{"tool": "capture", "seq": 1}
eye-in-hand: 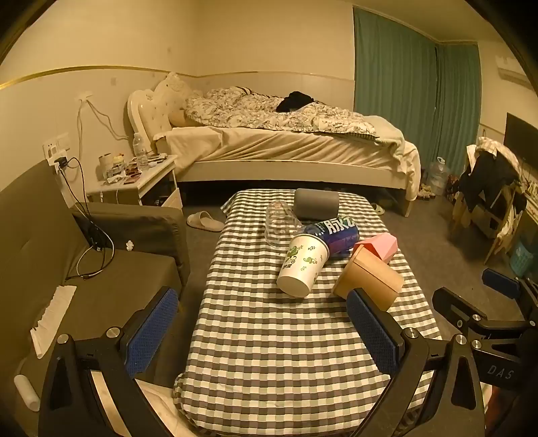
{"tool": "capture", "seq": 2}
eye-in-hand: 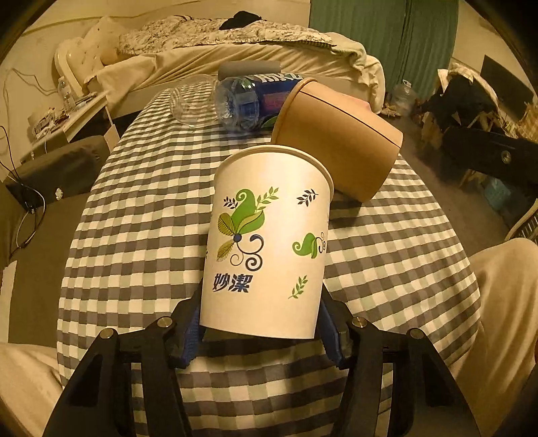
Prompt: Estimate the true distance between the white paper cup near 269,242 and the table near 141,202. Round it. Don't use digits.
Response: Fourteen centimetres.

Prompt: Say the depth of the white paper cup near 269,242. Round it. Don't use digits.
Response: Eight centimetres.

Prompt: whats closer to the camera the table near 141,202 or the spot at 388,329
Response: The spot at 388,329.

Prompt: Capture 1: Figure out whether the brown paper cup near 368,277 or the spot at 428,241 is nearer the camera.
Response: The brown paper cup near 368,277.

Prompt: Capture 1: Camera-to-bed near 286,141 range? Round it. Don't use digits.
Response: One hundred twenty-two centimetres.

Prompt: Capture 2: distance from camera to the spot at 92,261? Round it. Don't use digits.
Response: Thirteen centimetres.

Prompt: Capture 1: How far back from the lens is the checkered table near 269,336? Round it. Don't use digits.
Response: Twenty-six centimetres.

